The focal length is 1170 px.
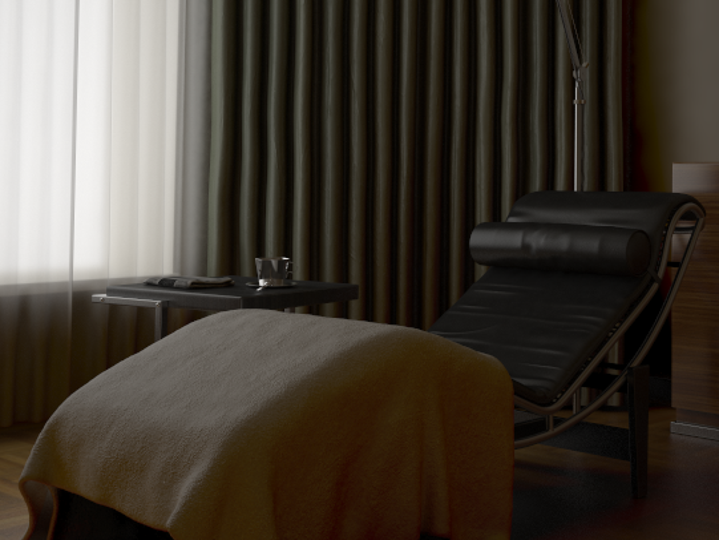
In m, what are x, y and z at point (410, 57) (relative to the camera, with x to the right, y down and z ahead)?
(0.18, -0.77, 4.25)

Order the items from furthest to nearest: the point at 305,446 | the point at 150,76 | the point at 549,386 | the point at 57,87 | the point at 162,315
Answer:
the point at 150,76
the point at 57,87
the point at 162,315
the point at 549,386
the point at 305,446

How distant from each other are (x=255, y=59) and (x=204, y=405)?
84.5 inches

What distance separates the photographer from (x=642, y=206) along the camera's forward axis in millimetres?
3274

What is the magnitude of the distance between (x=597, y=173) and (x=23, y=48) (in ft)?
6.66

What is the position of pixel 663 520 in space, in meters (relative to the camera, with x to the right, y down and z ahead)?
(0.75, 0.61, 2.91)

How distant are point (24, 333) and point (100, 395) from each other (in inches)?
59.4

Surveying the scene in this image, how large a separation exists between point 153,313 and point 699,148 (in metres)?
2.06

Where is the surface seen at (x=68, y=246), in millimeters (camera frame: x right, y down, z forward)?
(-954, -83, 3984)

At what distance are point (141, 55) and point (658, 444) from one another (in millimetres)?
2193

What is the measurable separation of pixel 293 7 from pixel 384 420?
7.46 feet

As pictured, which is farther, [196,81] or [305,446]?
[196,81]

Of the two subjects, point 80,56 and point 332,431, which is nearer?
point 332,431

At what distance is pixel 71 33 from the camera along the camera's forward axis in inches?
155

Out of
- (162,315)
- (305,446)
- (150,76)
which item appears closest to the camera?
(305,446)

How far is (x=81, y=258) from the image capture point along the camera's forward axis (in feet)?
13.4

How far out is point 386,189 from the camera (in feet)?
14.0

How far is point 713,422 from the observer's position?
382 centimetres

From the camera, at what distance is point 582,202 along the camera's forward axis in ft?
11.3

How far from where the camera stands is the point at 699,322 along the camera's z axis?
3.80 m

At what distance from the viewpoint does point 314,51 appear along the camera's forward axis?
14.1ft

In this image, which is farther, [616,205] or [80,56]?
[80,56]

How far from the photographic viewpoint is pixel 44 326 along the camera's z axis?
3.94 metres
